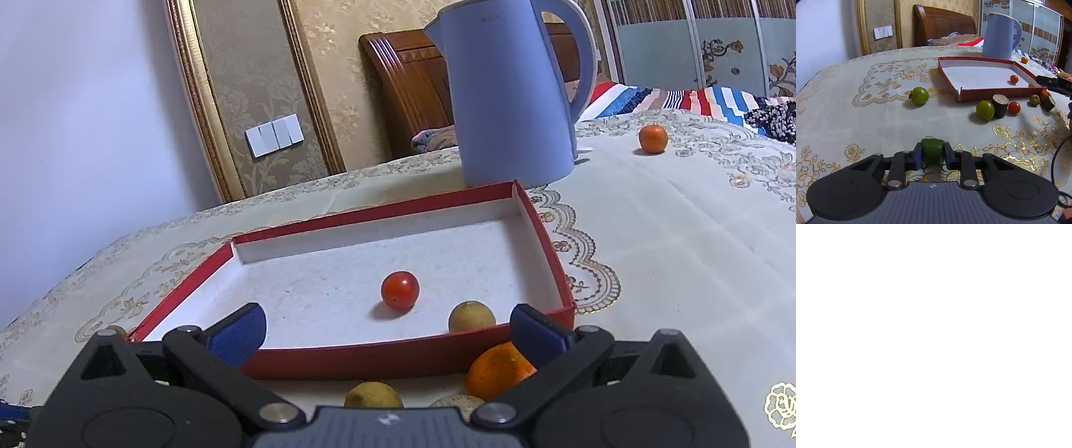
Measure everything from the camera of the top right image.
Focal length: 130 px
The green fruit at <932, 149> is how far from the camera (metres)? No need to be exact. 0.13 m
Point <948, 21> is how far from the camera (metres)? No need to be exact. 1.38 m
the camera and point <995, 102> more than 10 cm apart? yes
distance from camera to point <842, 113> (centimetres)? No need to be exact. 23 cm
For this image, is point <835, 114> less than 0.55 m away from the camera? yes
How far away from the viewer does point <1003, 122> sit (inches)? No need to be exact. 8 in
